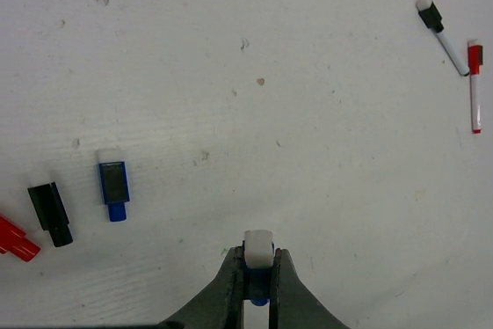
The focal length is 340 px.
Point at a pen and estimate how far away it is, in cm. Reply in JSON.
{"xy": [475, 48], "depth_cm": 40.5}
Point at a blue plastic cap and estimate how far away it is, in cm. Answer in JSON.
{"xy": [118, 213], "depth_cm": 19.3}
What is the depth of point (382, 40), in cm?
32.4
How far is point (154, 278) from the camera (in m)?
0.213
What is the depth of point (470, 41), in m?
0.414
